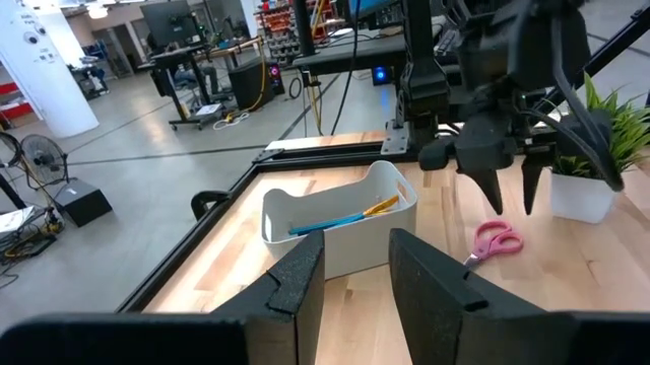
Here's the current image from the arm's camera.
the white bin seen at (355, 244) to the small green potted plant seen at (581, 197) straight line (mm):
283
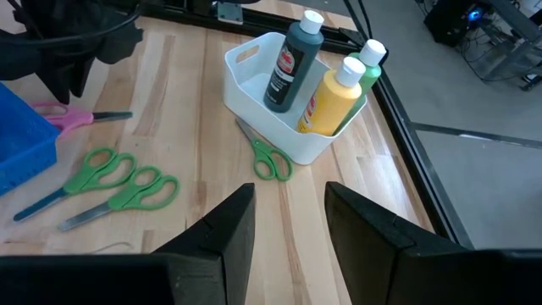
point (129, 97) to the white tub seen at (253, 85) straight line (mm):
198
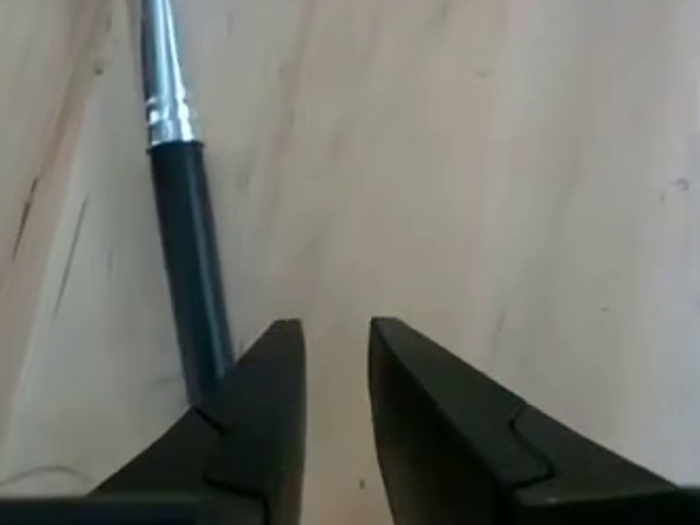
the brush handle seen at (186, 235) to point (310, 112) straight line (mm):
39
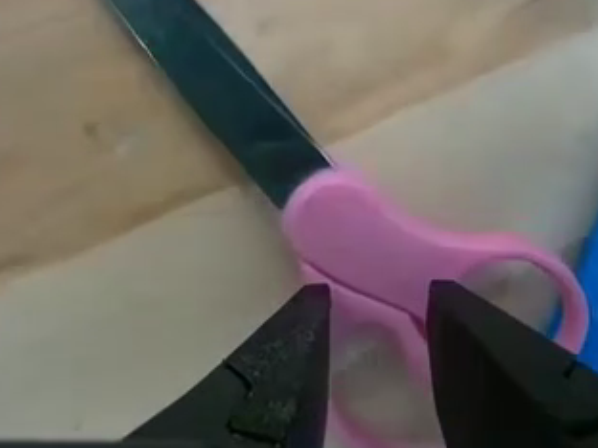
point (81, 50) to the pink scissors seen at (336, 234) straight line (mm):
52
